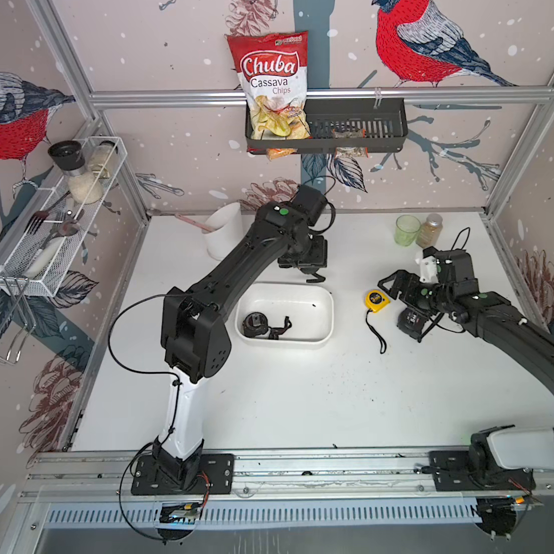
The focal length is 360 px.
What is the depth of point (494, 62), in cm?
91.9
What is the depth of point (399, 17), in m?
0.851
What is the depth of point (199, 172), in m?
1.166
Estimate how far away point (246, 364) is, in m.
0.911
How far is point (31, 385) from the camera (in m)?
0.773
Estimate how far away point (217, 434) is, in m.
0.813
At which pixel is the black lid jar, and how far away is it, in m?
(84, 188), 0.792 m
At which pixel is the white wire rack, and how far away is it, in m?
(37, 257), 0.703 m
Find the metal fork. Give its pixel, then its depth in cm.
(39, 217), 72.0 cm
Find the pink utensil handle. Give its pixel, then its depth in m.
(209, 228), 1.076 m
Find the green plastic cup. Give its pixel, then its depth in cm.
(407, 226), 115.0 cm
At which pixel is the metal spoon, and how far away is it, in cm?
(66, 227), 71.9 cm
